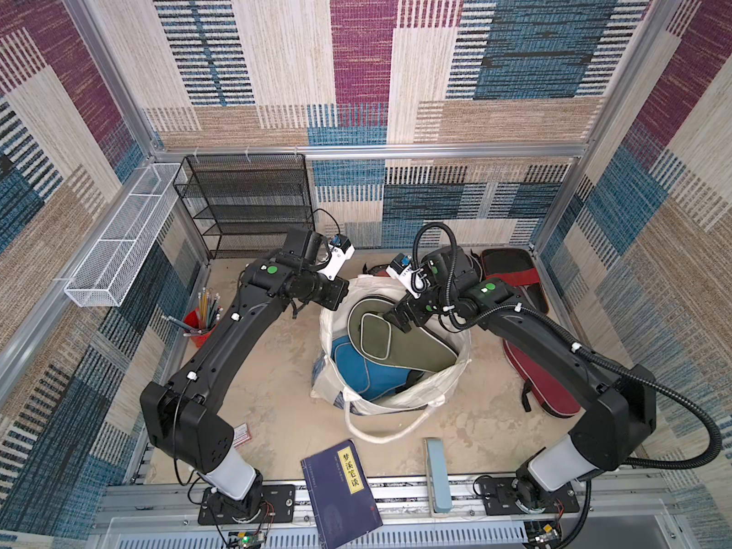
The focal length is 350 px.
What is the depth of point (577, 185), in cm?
103.8
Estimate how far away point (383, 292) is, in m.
0.852
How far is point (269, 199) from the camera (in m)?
1.108
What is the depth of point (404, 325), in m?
0.717
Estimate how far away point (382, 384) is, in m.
0.886
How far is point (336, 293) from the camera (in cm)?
68.6
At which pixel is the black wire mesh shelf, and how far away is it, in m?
(225, 190), 1.075 m
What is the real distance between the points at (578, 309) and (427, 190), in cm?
58.9
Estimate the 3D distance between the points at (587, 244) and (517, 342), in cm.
65.7
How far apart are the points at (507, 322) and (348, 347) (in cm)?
47.8
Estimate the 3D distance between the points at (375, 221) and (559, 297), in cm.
66.3
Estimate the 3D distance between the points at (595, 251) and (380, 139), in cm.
67.7
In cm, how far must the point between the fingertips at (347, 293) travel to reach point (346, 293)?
1.2
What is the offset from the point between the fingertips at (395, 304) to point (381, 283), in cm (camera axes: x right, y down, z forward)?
-3.3, -4.8, 0.2
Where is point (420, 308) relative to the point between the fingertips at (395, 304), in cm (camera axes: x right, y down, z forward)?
4.1, 0.4, -9.9
